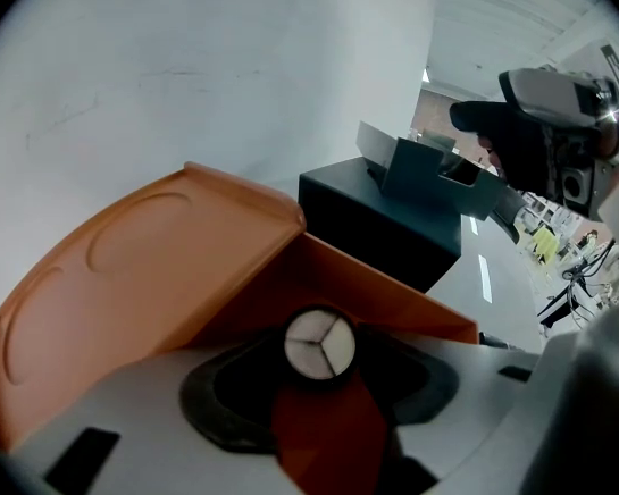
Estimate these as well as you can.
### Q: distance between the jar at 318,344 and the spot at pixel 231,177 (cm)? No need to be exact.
About 12 centimetres

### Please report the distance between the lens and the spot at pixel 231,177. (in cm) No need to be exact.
About 11 centimetres

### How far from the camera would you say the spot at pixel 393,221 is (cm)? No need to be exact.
About 11 centimetres

